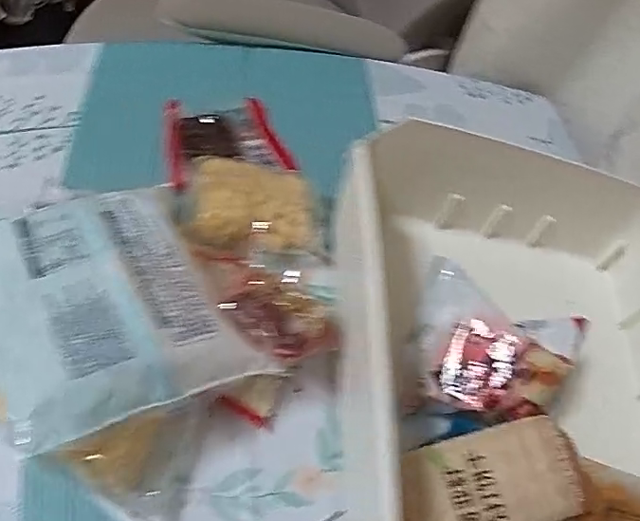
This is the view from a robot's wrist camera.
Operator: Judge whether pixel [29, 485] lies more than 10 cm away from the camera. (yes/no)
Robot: yes
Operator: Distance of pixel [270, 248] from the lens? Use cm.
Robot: 34.9 cm
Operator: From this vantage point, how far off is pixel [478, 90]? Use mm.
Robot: 541 mm
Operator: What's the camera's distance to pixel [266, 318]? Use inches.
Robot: 11.3 in
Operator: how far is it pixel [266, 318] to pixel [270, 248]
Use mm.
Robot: 72 mm
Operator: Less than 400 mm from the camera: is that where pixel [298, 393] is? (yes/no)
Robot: yes
